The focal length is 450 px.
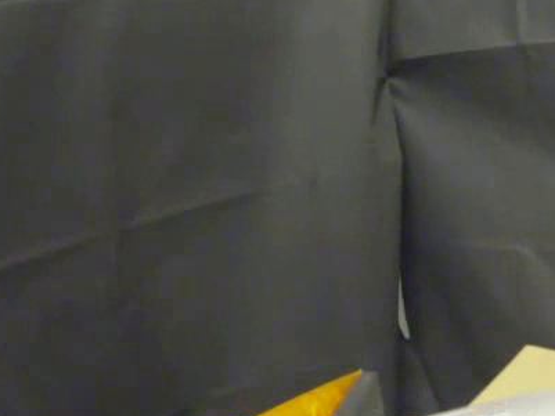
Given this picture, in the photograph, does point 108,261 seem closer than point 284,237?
Yes

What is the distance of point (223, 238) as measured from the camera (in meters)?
0.78

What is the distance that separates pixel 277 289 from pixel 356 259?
7.38 inches

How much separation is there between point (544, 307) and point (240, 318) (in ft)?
1.85

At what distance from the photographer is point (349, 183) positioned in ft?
2.87

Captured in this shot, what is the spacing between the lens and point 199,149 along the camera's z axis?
747 mm

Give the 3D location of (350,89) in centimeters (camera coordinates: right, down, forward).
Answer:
(13.7, -26.8, 85.1)

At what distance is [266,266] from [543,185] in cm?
52.1

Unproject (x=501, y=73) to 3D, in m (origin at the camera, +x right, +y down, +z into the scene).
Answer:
(0.375, -0.270, 0.662)

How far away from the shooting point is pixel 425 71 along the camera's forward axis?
2.628 feet

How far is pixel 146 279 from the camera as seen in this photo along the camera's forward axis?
72.9 centimetres

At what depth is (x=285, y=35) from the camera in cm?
77.9

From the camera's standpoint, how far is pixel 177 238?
29.45 inches

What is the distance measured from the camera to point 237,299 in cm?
80.5

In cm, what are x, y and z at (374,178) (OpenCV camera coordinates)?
(20.1, -6.8, 90.0)

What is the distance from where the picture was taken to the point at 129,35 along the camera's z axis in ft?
2.14

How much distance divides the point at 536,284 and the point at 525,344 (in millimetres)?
164

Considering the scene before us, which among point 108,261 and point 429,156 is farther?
point 429,156

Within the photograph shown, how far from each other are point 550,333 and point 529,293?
103 millimetres

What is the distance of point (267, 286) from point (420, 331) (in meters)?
0.39

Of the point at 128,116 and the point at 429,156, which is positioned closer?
the point at 128,116
